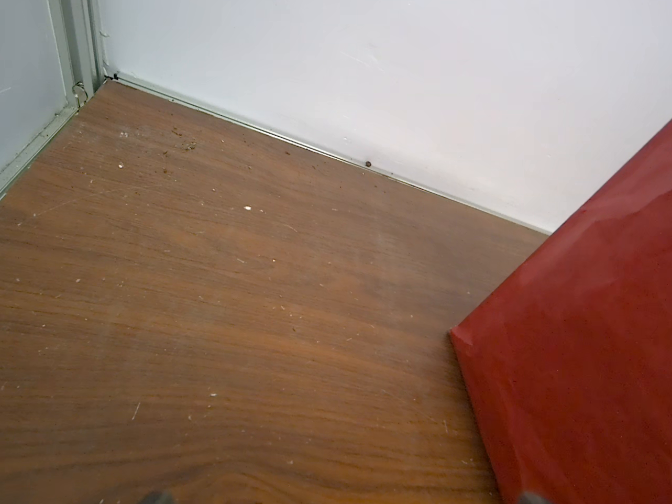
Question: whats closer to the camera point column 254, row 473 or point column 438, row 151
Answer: point column 254, row 473

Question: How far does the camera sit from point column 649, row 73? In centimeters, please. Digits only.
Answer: 45.5

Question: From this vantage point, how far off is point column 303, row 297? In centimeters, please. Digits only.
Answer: 28.2

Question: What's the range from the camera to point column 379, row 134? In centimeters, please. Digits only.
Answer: 48.1

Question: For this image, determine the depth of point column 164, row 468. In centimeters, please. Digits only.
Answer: 17.4

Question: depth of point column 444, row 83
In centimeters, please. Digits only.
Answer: 44.4

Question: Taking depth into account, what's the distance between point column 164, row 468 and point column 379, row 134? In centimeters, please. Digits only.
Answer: 42.2

